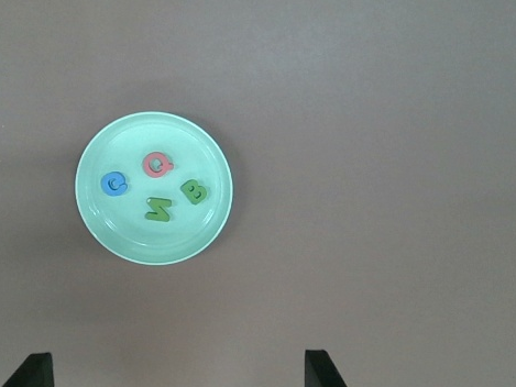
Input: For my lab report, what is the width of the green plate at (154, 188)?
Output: Around 19.6cm across.
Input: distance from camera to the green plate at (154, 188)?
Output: It's about 55.5cm away.
